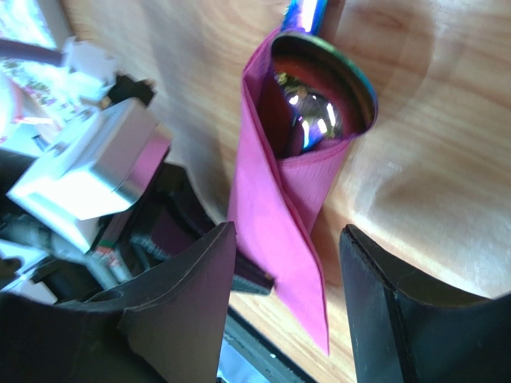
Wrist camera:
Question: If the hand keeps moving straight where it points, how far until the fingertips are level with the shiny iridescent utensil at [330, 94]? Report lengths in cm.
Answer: 1.6 cm

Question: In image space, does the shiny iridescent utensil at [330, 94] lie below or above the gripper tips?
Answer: above

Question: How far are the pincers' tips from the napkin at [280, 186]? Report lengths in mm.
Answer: 23 mm

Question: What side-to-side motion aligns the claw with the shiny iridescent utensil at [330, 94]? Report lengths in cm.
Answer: right 1.5 cm

